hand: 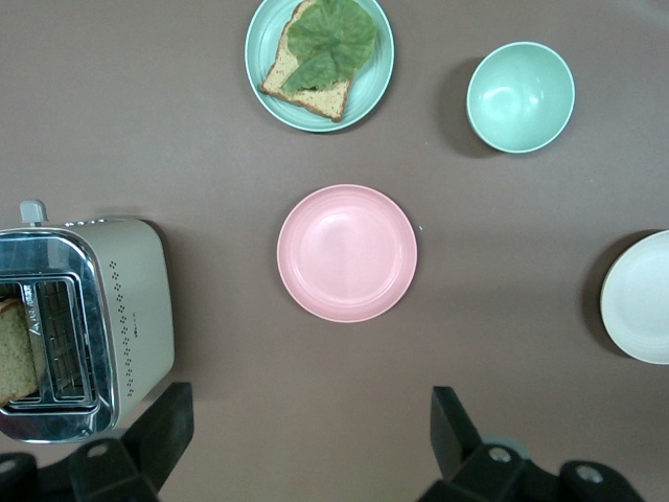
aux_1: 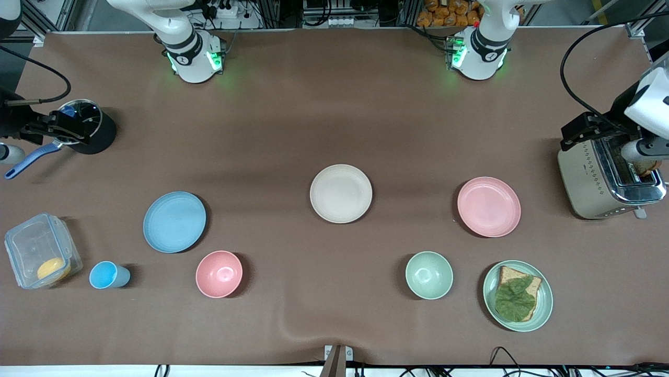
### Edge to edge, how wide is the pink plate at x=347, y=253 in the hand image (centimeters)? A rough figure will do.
20

